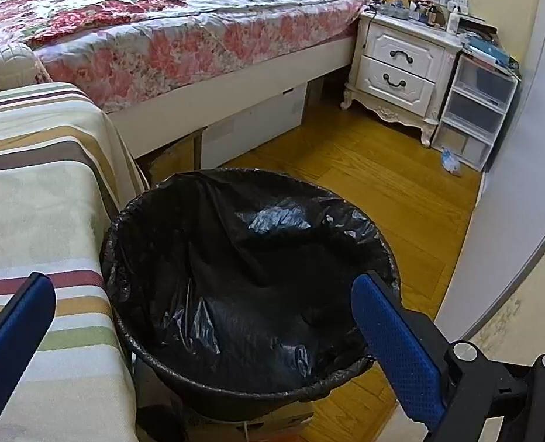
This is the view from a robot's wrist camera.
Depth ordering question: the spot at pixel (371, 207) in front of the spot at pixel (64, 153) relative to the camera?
No

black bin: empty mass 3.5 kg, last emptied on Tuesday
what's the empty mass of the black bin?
The black bin's empty mass is 3.5 kg.

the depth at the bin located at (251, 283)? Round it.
The camera is 42 cm from the bin located at (251, 283).

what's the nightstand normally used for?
It keeps small things within reach of the bed and stores items in its drawers.

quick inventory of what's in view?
A black bin with a black liner, a striped cover, a bed with floral bedding, a white nightstand, a clear drawer unit and a wood floor, plus the blue gripper fingers.

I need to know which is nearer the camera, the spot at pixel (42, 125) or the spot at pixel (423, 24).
Closer: the spot at pixel (42, 125)

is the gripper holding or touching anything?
Nothing held, fingers open

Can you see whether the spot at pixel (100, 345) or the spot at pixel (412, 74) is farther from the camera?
I think the spot at pixel (412, 74).

